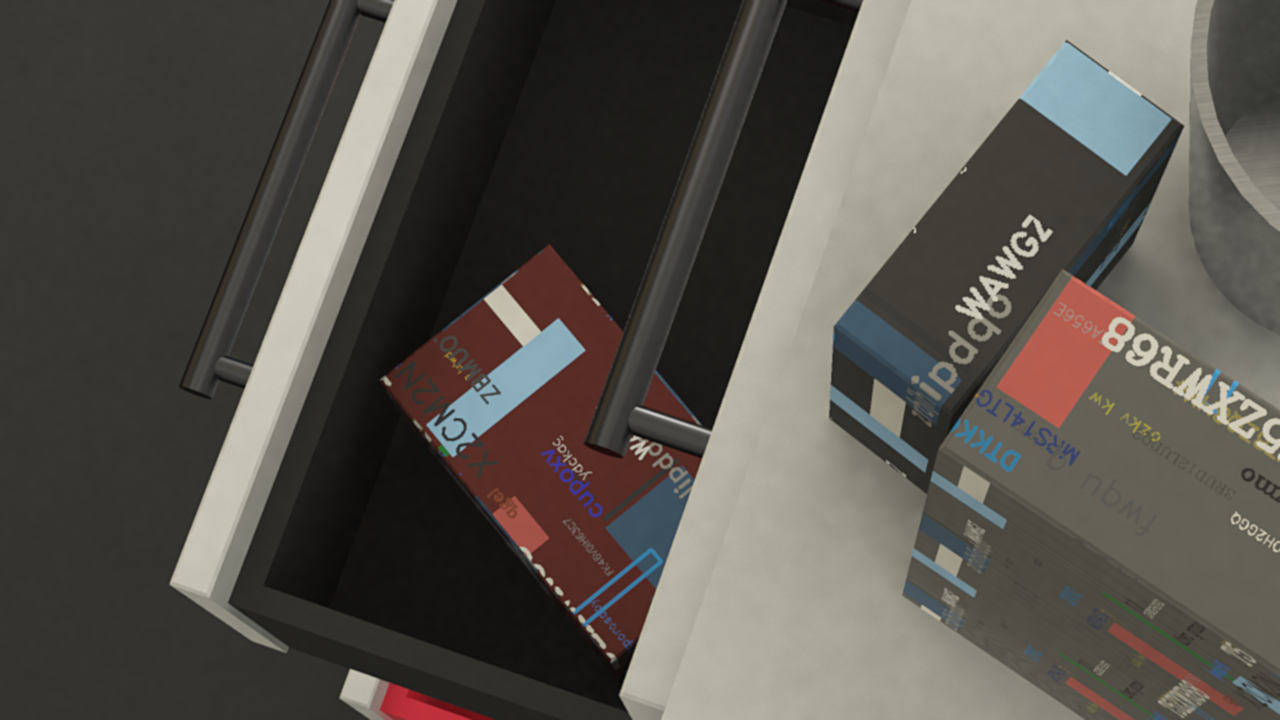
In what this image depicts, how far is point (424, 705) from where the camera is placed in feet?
3.64

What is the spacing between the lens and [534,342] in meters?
0.87

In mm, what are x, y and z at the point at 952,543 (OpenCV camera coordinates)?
(58, 34, 537)

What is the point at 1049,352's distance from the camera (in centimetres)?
47.1

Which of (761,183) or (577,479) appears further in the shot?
(761,183)

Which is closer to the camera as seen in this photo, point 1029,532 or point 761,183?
point 1029,532

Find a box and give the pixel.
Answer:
[996, 256]

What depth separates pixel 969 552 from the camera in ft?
1.75

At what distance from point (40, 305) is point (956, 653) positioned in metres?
0.73

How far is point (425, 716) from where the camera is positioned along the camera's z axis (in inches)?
43.63

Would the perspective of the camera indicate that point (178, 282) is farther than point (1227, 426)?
Yes

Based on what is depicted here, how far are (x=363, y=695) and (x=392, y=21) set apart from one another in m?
0.34

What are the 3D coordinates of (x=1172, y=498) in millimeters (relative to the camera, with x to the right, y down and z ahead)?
(86, 22, 464)

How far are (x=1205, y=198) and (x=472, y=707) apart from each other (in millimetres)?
382

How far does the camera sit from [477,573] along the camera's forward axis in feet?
3.05

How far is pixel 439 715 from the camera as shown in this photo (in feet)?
3.63

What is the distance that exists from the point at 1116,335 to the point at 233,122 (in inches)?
34.07

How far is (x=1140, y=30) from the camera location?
660 millimetres
